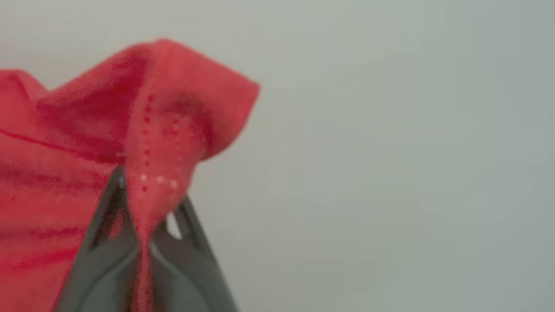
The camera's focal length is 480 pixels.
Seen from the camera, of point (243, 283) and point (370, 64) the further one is point (243, 283).
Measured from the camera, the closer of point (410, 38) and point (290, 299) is point (410, 38).
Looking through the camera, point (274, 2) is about 218 millimeters away.
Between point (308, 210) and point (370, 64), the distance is 85 millimeters.
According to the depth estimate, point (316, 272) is 296 millimeters from the camera.
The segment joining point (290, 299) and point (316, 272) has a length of 27 millimeters.
